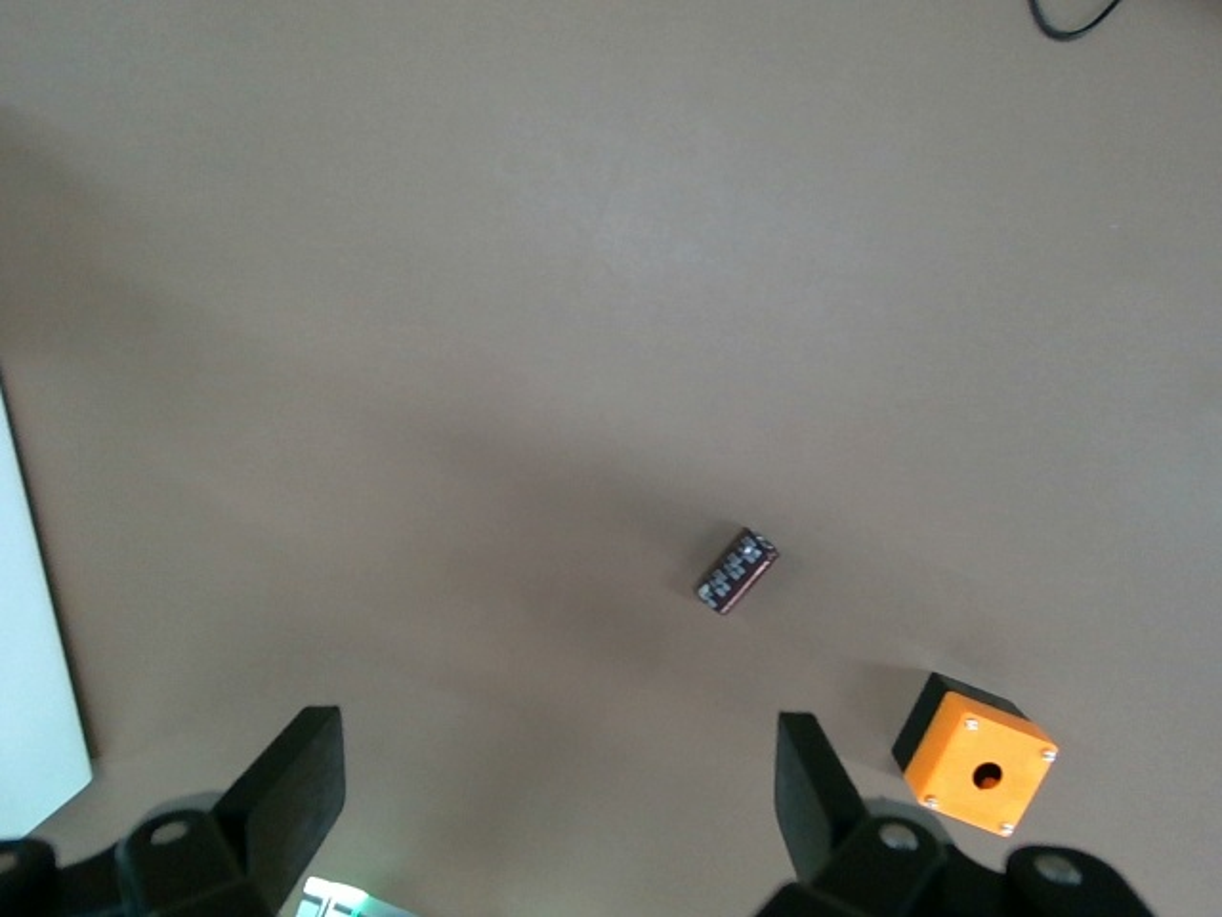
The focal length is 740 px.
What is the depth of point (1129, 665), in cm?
56.4
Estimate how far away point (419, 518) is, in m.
0.57
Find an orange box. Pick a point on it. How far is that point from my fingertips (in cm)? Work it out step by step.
Where the fingertips would meet: pixel (567, 730), depth ≈ 16.4 cm
Orange box: pixel (978, 761), depth ≈ 51.6 cm
Ahead = object depth - fingertip depth = 51.6 - 16.4 = 35.2 cm
Right of the fingertips ≈ 26.6 cm
Down from the fingertips ≈ 15.1 cm
Distance = sqrt(ahead^2 + right^2 + down^2) = sqrt(35.2^2 + 26.6^2 + 15.1^2) = 46.6 cm
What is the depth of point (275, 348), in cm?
54.9
